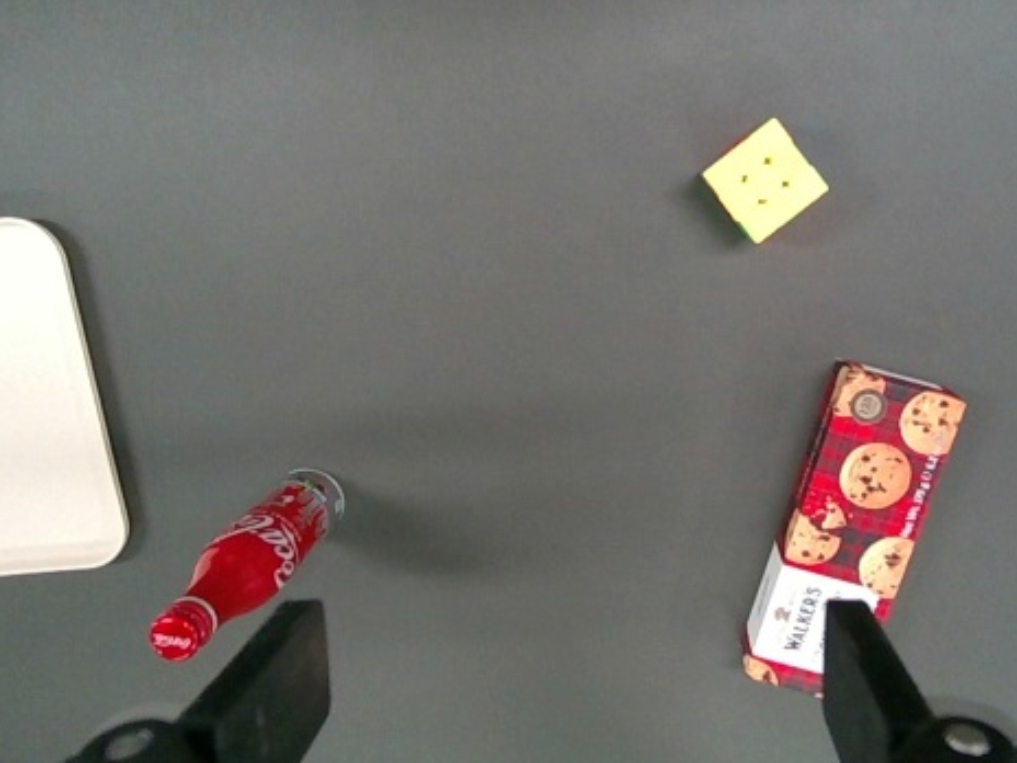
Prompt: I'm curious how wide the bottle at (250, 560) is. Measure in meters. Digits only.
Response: 0.048

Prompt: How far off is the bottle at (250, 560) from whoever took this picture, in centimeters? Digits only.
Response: 51.5

